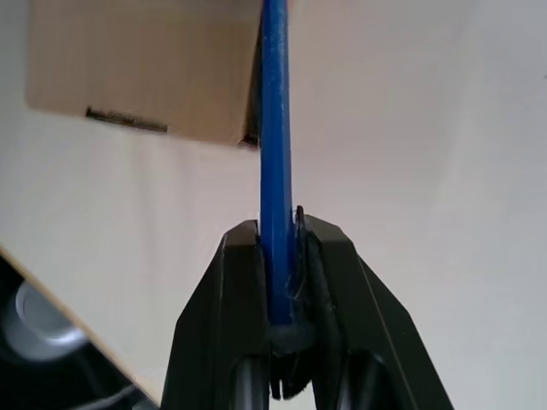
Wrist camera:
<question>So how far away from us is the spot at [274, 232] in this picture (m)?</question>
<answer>0.079 meters</answer>
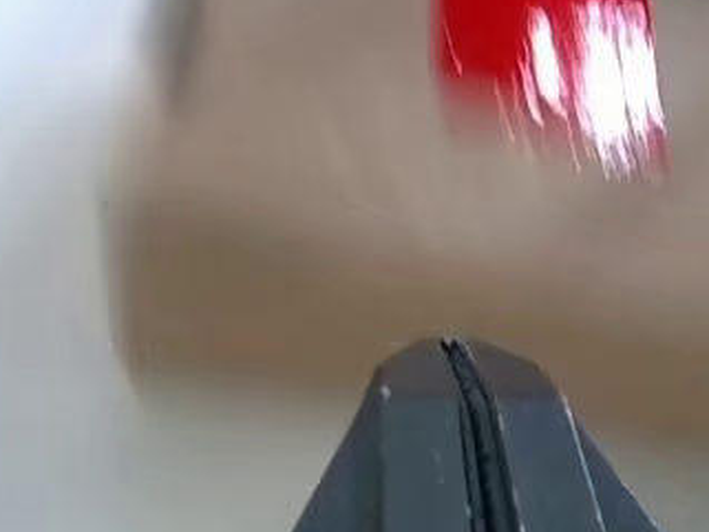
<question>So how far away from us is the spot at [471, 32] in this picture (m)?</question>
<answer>0.176 meters</answer>
